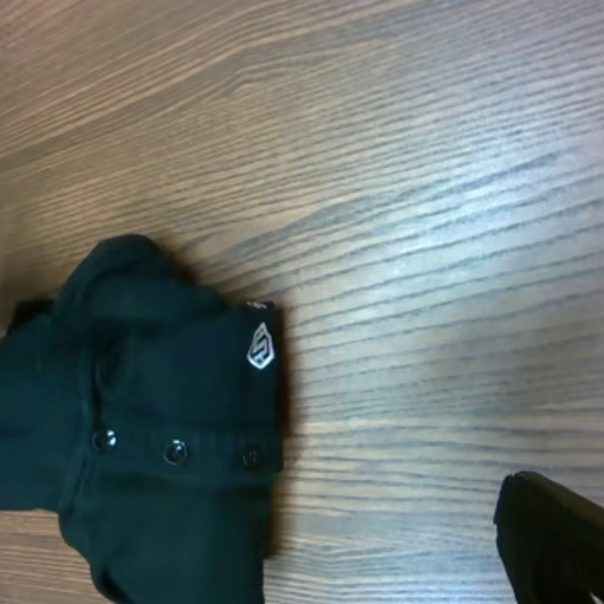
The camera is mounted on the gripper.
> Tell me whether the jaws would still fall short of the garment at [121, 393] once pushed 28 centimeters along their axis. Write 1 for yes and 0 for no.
0
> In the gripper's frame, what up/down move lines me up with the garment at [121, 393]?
8.9 centimeters down
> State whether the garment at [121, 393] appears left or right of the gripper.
left
